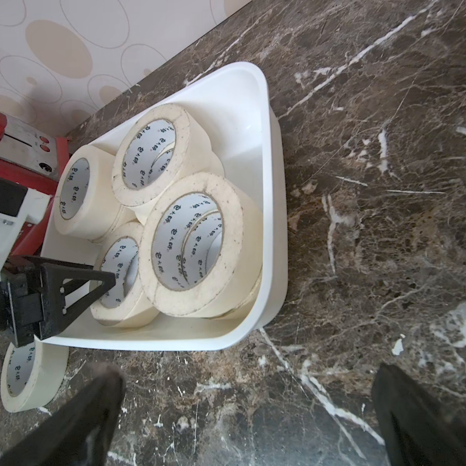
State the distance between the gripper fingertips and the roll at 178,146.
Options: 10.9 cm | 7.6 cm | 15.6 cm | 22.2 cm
22.2 cm
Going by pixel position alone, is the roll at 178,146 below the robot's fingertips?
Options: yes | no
no
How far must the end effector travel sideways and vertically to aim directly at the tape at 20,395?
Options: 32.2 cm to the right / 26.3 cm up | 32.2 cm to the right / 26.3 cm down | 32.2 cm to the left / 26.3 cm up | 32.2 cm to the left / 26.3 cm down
32.2 cm to the left / 26.3 cm down
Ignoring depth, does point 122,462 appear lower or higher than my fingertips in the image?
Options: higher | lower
lower
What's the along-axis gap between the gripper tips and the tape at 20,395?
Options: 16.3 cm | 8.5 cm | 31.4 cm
16.3 cm
